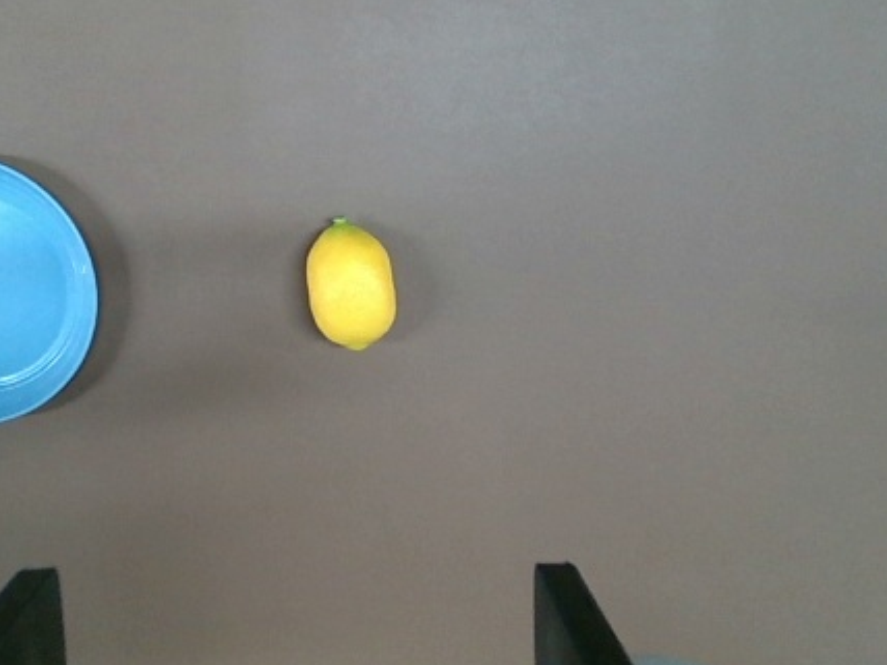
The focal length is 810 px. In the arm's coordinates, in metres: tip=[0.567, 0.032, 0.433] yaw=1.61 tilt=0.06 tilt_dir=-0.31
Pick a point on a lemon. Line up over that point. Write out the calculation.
Lemon: pixel (351, 280)
Where the gripper would land: (342, 279)
Offset right in the picture ≈ 0.006 m
Offset up in the picture ≈ -0.001 m
Picture right, in the arm's axes = (cos(yaw), sin(yaw)) = (cos(1.61), sin(1.61)) = (-0.039, 0.999)
Picture up, in the arm's axes = (-sin(yaw), cos(yaw)) = (-0.999, -0.039)
Move = offset right × picture right + offset up × picture up = 0.006 × (-0.039, 0.999) + (-0.001) × (-0.999, -0.039) = (0.001, 0.006) m
New position = tip + move = (0.567, 0.032) + (0.001, 0.006) = (0.568, 0.038) m
Distance to move = √(0.001² + 0.006²) = 0.006 m
Lined up already (within 0.02 m)? 0.006 < 0.02, so yes
